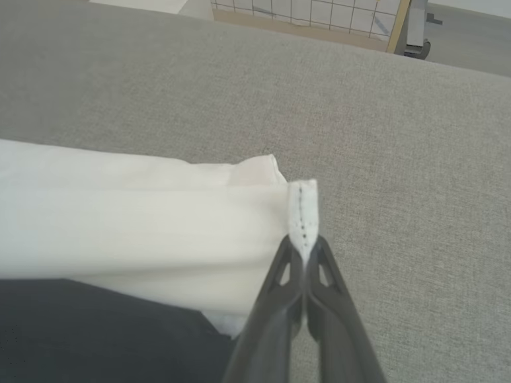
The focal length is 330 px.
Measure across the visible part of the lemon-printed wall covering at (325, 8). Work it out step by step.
Actual size ≈ 43.0 cm
Edge pixels: (213, 8), (398, 8)
Size in pixels = 398 − 213 = 185 px
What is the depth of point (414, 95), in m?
0.27
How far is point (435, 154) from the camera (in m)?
0.24
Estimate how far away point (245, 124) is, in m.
0.24
